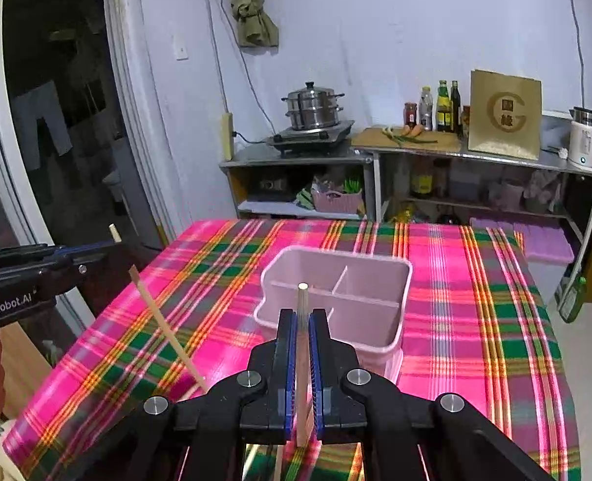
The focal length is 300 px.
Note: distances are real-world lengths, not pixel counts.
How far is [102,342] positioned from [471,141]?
1266 mm

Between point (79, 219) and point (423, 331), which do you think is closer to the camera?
point (423, 331)

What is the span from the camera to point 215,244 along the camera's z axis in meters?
0.671

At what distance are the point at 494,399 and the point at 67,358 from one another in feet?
2.178

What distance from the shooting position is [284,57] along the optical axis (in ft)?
4.831

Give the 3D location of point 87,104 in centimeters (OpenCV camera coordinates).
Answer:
(-202.0, -131.9, 217.6)

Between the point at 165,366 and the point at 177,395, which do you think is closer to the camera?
the point at 177,395

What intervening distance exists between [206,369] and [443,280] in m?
0.390

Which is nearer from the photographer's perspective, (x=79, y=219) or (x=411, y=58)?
(x=411, y=58)

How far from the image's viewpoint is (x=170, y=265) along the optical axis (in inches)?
24.57

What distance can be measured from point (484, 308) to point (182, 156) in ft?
4.027

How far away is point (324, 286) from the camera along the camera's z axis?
13.79 inches

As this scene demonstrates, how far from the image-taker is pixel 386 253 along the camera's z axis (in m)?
0.547

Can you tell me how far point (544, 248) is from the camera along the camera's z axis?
3.271 feet

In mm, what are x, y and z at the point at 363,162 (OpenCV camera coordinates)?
(264, -304, 1131)

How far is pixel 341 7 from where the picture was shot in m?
1.197

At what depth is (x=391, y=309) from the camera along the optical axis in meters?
0.268
